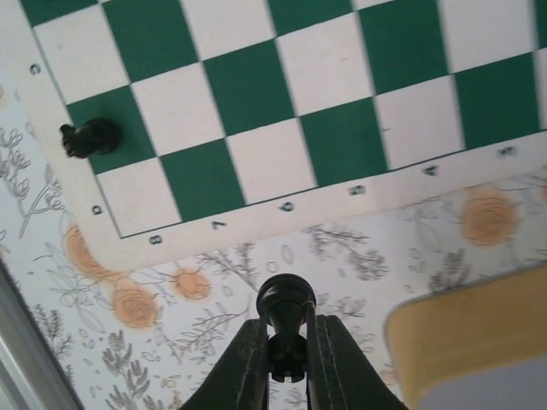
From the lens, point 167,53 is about 17.6 cm away.
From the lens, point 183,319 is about 21.9 cm away.
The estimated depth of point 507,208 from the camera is 18.1 cm.
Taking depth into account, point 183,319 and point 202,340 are 1.8 cm apart.
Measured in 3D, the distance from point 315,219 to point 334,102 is 6.0 cm.
